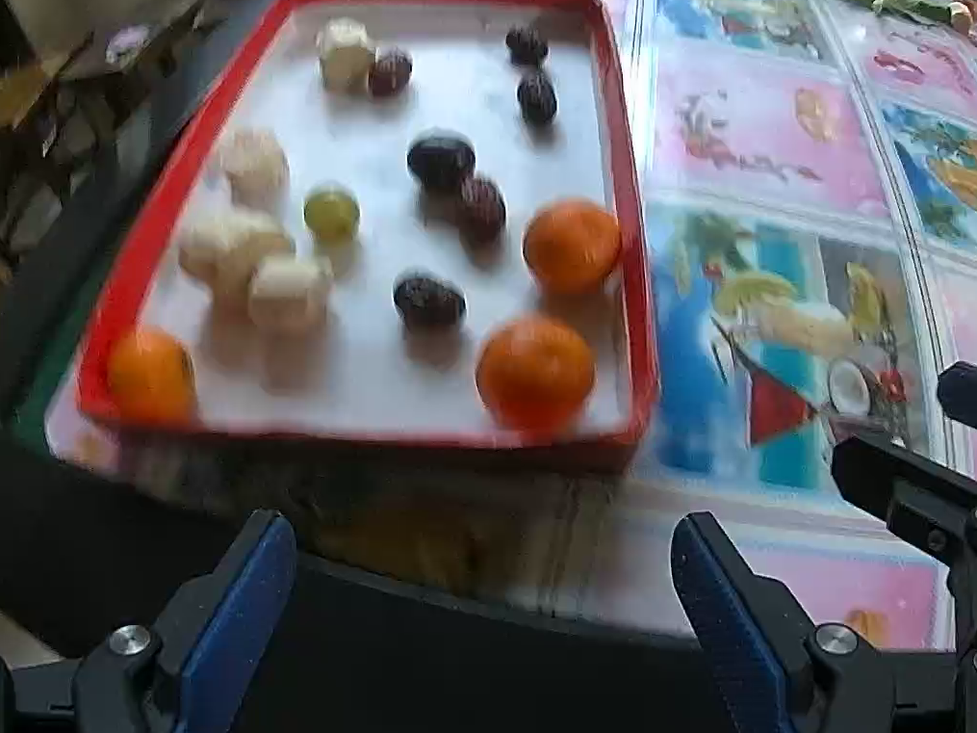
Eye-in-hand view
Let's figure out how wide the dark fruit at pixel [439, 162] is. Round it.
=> 1 inch
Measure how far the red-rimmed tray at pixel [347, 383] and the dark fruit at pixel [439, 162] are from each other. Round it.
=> 4 inches
